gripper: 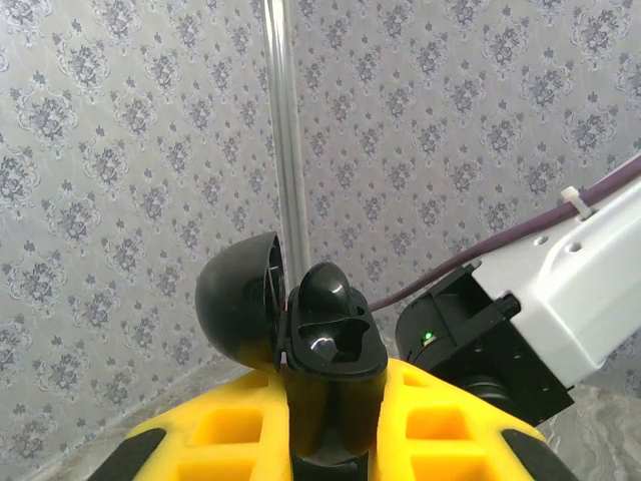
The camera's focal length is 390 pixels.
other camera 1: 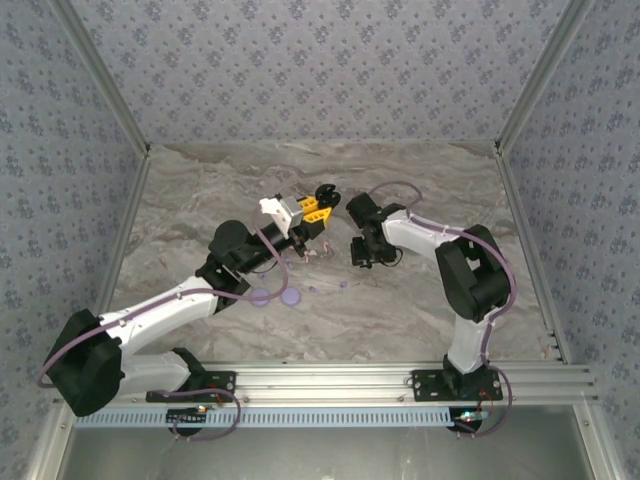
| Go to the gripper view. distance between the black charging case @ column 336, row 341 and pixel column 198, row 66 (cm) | 68.2 |
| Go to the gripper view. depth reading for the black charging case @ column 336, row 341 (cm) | 8.6 |
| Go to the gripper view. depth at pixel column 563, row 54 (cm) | 54.4 |
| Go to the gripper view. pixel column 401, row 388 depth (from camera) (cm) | 7.4 |
